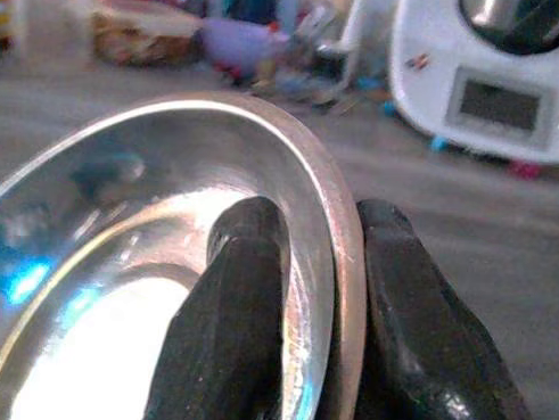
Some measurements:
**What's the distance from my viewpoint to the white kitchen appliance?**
55.4cm.

